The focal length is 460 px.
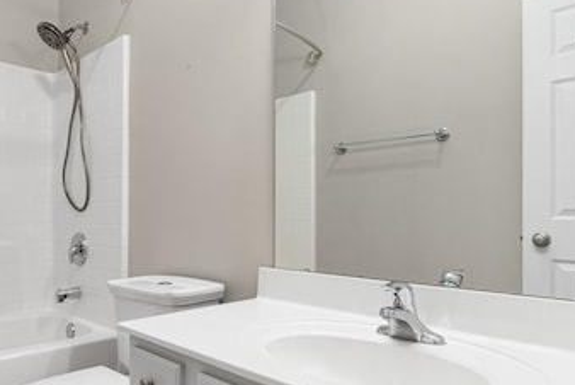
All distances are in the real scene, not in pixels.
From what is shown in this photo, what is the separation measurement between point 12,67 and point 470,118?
7.47 ft

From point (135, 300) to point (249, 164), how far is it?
61 centimetres

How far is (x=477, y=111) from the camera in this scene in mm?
1177

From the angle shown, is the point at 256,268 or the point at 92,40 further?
the point at 92,40

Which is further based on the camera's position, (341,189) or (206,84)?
(206,84)

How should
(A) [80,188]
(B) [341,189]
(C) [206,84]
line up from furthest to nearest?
(A) [80,188], (C) [206,84], (B) [341,189]

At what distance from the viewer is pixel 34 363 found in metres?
1.60

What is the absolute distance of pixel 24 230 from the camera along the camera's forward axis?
229cm

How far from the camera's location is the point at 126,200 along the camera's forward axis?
1.98 m

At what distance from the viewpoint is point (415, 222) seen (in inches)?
48.4

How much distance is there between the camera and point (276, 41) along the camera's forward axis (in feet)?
4.89

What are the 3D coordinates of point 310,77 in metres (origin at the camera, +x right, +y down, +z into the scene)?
(0.05, -0.33, 1.42)

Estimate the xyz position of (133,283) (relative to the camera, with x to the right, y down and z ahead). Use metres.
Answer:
(-0.55, 0.33, 1.54)

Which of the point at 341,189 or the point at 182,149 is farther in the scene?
the point at 182,149

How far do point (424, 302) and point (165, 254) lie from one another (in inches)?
40.3

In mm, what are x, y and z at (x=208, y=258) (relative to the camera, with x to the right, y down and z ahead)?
(-298, 242, 1639)

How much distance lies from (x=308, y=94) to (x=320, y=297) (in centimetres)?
59

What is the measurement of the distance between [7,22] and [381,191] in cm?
225

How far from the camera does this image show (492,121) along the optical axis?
1154 millimetres

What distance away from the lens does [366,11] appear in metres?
1.34

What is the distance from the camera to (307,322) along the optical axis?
1156 millimetres

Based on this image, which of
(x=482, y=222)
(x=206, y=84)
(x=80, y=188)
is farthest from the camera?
(x=80, y=188)

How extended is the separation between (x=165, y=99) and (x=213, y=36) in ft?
1.07
